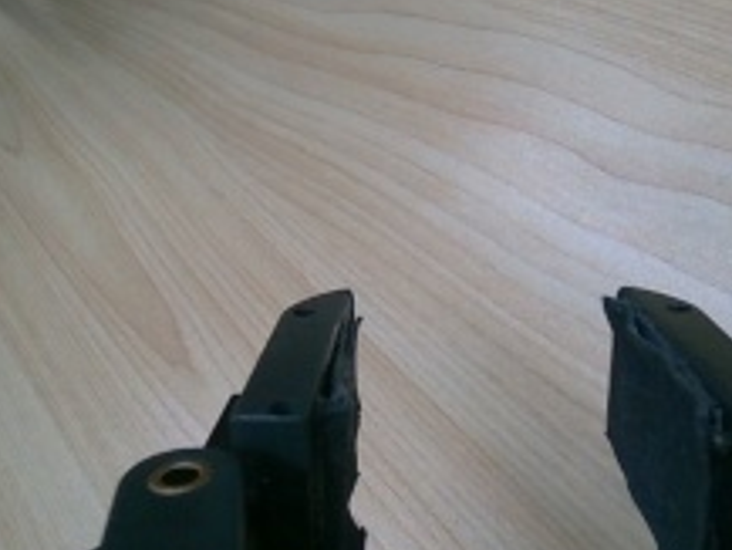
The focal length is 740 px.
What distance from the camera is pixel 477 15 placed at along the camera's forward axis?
22.3 centimetres

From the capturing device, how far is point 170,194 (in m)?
0.24

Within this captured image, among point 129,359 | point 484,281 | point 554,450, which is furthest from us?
point 129,359

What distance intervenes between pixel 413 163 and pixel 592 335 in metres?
0.07

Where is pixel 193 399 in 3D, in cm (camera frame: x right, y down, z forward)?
(-4.4, 3.2, 19.3)

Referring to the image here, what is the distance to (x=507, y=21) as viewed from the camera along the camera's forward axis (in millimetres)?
216

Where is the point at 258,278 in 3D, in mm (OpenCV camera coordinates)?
(-29, 1, 205)

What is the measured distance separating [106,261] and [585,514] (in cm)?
16.5

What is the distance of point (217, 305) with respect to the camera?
207 mm

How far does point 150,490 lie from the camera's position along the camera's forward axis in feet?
0.22

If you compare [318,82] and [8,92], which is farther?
[8,92]

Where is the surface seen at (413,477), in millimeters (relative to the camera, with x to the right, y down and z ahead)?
(10, 44, 158)

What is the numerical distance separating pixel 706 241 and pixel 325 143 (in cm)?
11.3

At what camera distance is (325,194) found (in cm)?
21.1

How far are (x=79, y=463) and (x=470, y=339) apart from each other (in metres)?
0.11

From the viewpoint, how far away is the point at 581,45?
0.653 ft

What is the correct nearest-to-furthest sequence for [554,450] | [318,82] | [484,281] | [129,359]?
[554,450] → [484,281] → [129,359] → [318,82]

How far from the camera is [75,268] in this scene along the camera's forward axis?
240 mm

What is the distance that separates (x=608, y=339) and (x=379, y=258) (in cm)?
6.4

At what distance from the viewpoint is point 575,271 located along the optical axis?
0.544 ft

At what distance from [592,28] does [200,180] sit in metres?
0.13

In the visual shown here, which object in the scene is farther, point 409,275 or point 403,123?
point 403,123
